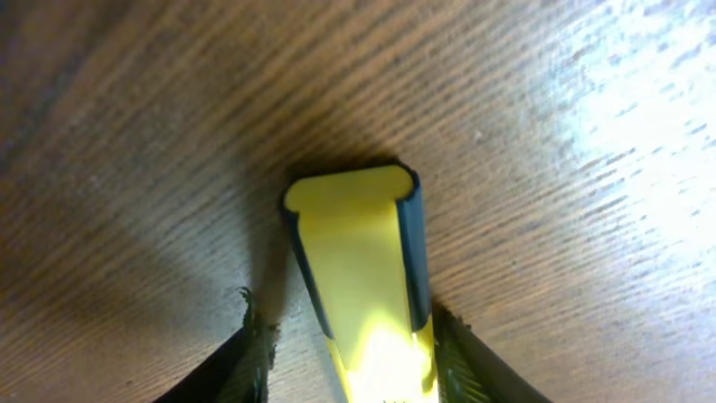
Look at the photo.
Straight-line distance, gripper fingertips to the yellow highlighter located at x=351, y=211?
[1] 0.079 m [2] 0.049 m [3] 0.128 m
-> 2
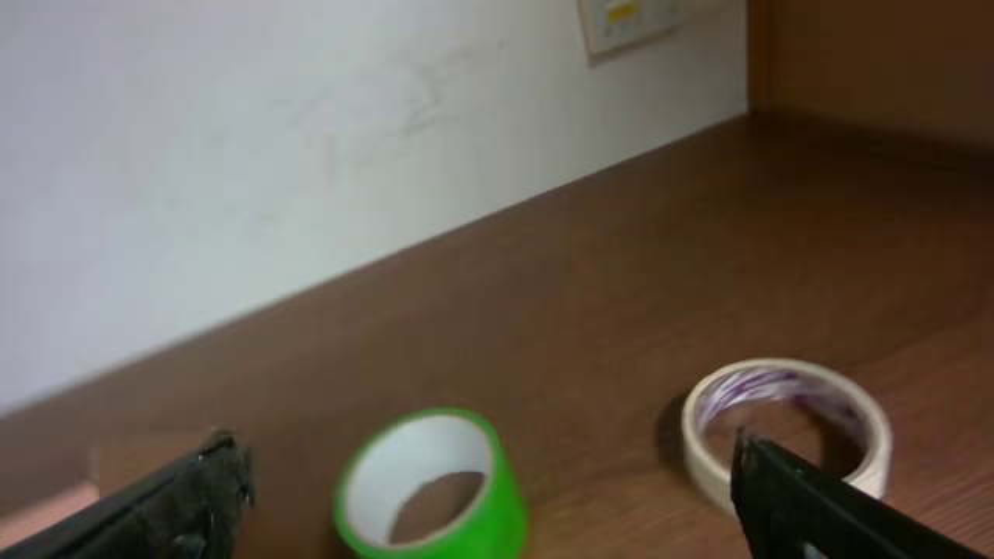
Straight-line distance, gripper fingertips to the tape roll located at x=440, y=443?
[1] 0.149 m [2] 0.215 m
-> 2
